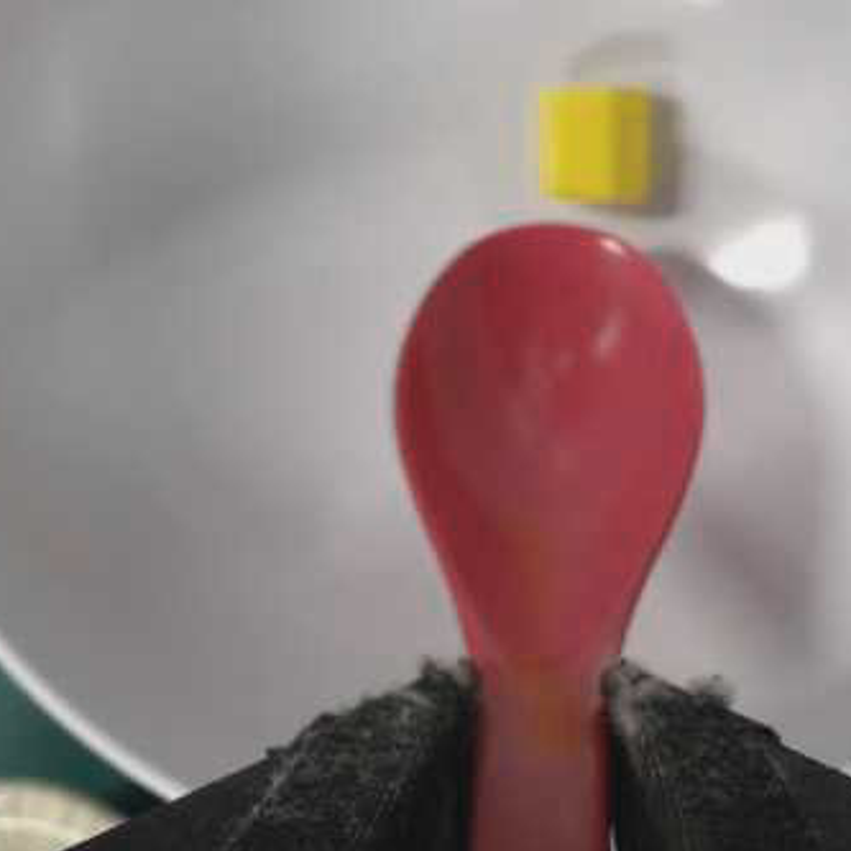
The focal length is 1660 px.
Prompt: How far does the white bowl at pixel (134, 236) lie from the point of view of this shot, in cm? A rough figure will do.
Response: 23 cm

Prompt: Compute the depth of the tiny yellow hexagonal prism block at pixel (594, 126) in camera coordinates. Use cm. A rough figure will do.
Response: 23 cm

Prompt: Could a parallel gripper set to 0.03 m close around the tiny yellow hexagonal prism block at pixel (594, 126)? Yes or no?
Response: Yes

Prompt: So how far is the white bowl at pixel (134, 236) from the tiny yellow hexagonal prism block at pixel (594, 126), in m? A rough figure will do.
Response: 0.07 m

